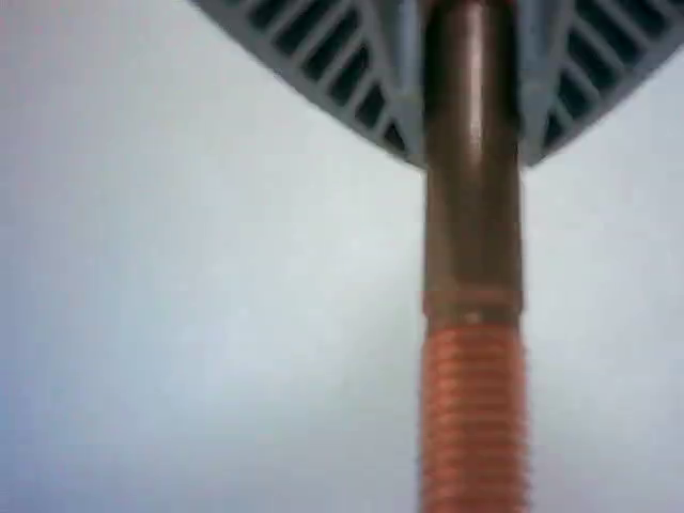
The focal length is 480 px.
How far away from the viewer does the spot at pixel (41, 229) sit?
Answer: Close to 17.2 cm.
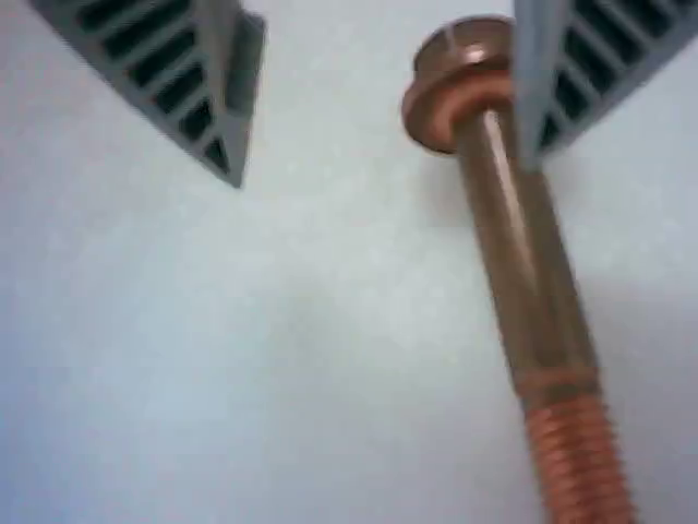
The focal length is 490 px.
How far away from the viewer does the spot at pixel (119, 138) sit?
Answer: Close to 15.4 cm.
